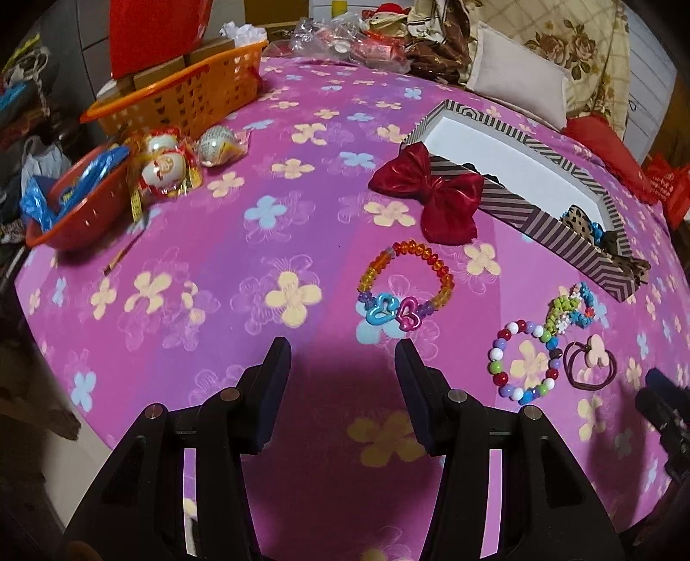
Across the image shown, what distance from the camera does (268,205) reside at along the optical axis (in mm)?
230

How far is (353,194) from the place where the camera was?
0.24 meters

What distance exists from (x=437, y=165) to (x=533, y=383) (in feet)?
0.68

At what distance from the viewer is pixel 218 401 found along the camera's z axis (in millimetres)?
72

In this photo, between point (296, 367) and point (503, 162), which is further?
point (503, 162)

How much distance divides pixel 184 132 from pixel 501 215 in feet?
1.32

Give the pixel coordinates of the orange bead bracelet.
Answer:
(405,284)

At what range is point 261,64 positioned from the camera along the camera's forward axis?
495mm

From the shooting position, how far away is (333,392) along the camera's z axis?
0.15 metres

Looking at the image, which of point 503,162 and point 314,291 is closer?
point 314,291

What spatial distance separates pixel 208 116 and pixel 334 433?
433 millimetres

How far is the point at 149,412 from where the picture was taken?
62 mm

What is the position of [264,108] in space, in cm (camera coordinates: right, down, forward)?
(-13.0, -29.5, 36.7)

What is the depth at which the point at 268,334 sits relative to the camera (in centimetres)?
16.6

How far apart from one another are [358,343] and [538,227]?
0.21m

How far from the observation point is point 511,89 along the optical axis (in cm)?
57.3

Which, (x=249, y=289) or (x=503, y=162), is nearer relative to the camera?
(x=249, y=289)

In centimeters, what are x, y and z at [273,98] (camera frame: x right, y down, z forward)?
(-12.5, -34.1, 39.6)
